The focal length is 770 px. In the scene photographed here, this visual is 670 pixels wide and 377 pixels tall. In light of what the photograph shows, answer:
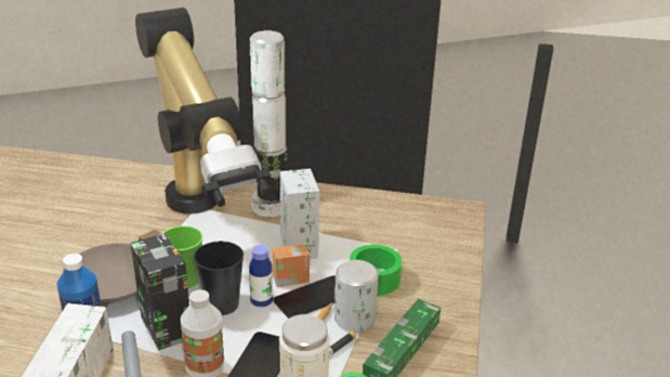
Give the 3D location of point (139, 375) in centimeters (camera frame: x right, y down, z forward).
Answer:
(-31.8, 30.4, 122.9)

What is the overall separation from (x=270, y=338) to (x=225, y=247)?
190 mm

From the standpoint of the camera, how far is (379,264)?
5.016 feet

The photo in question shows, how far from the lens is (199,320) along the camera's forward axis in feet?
3.942

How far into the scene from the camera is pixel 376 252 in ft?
4.973

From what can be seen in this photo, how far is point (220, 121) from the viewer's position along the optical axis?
4.899ft

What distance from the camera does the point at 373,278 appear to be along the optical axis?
1324 mm

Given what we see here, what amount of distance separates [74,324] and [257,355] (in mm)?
306

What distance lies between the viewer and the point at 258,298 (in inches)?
55.44

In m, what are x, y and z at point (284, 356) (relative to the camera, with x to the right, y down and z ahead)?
(-0.078, 0.260, 1.178)

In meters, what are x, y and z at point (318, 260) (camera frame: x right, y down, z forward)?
(-0.033, 0.146, 1.550)

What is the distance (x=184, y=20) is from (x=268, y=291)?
0.610 meters

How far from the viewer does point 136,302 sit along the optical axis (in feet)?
4.655

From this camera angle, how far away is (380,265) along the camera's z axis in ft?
5.017

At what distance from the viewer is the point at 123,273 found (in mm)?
1488

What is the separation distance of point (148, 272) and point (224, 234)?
1.321 feet
